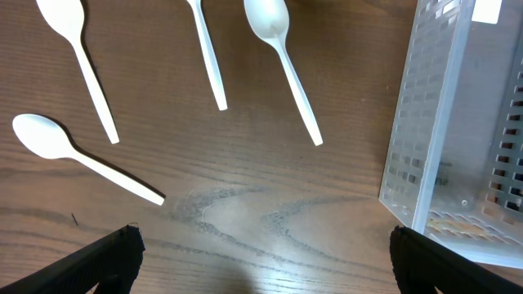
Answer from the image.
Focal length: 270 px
**Euclidean distance, fingertips → the white container near column 451, row 192?
a) 10 inches
b) 6 inches**
a

**Determine if the white plastic spoon near column 41, row 133 is positioned left of the end effector.
a) No
b) Yes**
b

**How far does the arm still need to advance before the fingertips are even with the white plastic spoon near column 41, row 133?
a) 14 inches
b) 7 inches**
b

